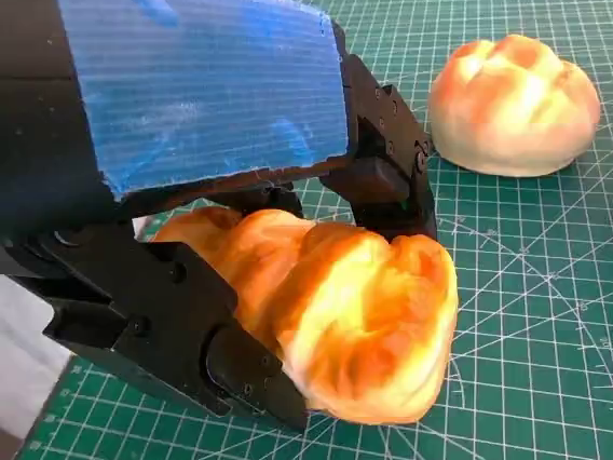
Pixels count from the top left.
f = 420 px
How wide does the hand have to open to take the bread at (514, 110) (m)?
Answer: 0.075 meters.
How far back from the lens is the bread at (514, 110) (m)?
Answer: 0.179 meters.
